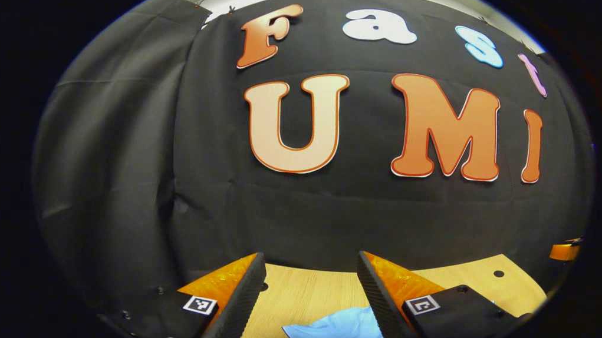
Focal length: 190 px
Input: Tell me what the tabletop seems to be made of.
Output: Light-coloured wood
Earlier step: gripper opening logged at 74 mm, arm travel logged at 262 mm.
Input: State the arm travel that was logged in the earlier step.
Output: 262 mm
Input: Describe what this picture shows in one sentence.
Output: A fisheye view from a gripper with two black and orange fingers shows a light wooden surface with a piece of blue cloth on it, in front of a black curtain decorated with large letters reading "Fast UMI".
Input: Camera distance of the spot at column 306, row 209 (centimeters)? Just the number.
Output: 52.7
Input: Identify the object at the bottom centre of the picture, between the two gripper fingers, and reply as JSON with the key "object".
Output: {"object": "light blue cloth"}
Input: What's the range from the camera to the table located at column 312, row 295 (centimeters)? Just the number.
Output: 43.2
